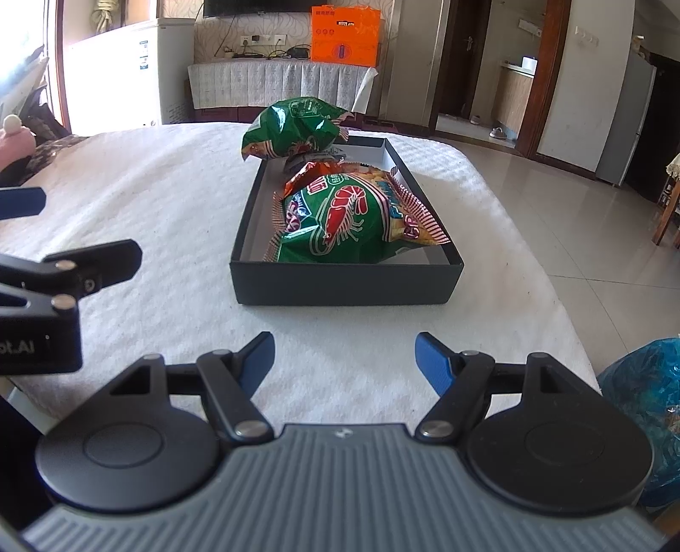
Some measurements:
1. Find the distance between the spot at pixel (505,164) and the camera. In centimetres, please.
~208.2 cm
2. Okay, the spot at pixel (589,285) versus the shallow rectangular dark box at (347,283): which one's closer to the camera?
The shallow rectangular dark box at (347,283)
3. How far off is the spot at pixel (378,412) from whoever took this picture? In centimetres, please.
~16.8 cm
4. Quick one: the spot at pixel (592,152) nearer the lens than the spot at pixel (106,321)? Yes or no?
No
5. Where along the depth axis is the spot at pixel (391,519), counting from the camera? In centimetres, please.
~3.7 cm
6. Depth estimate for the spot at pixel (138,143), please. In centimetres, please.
~51.5 cm
